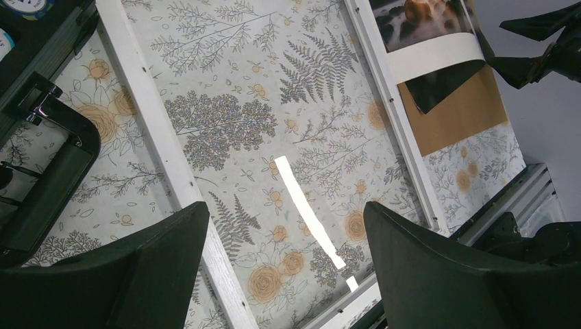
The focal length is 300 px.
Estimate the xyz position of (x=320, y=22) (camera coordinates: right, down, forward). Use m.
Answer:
(0.040, -0.206, 0.418)

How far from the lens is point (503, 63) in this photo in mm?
569

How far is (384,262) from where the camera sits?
0.117 meters

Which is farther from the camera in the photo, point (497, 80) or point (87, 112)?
point (497, 80)

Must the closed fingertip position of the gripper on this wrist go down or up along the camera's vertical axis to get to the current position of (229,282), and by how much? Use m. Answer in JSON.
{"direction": "down", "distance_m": 0.094}

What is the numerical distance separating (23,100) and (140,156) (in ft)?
0.317

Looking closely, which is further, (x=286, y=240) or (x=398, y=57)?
(x=398, y=57)

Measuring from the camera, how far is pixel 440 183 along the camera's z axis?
0.497 meters

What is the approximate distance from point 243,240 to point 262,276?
4.7 cm

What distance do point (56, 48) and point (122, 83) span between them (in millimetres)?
62

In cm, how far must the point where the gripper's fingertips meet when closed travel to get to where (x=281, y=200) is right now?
20.5

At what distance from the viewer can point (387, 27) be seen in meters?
0.481

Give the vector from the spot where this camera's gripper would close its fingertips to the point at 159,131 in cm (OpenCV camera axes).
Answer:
(-12.2, -5.3, 12.6)

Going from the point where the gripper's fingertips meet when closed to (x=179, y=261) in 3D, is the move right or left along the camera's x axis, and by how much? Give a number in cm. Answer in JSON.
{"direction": "left", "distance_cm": 3.9}

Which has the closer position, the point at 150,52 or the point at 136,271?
the point at 136,271

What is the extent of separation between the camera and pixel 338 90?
0.416m

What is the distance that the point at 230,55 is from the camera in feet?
1.137

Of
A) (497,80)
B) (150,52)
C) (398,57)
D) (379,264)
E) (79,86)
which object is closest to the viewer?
(379,264)

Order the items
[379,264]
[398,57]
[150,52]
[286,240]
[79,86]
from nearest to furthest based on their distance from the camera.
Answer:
[379,264], [79,86], [150,52], [286,240], [398,57]

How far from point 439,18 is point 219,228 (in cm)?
55.2

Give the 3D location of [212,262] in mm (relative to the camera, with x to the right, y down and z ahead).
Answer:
(-78, 93, 288)

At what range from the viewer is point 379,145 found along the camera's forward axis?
0.440m

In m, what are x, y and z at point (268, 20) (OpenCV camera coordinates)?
(-0.030, -0.189, 0.378)

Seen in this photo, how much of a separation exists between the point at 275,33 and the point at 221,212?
236 millimetres

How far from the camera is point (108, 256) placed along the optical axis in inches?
3.00

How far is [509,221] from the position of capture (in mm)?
564

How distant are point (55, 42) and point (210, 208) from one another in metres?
0.191
